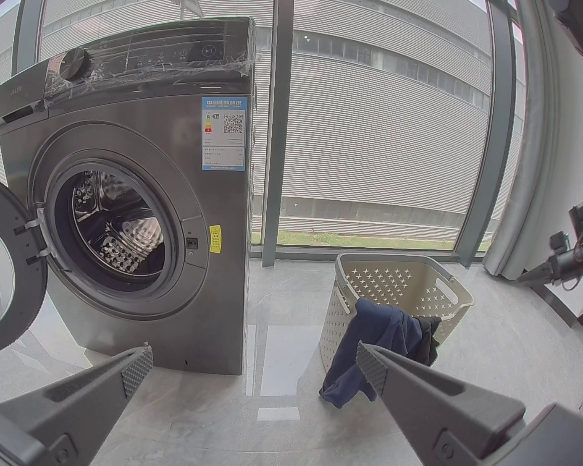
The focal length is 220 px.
Prompt: I want to know how far the point at (100, 90) is from the camera.
Response: ~21.9cm

Prompt: The point at (315, 304) vs the point at (271, 433): is the first one nearer the camera?
Response: no

Prompt: distance camera the point at (235, 402)
Response: ~50.0cm

Prompt: distance camera the point at (311, 102)
Response: ~98.7cm

Prompt: How far does the camera sit from the point at (420, 101)?
Response: ~106.0cm

Prompt: Depth reading at the point at (359, 103)?
Response: ~102.5cm

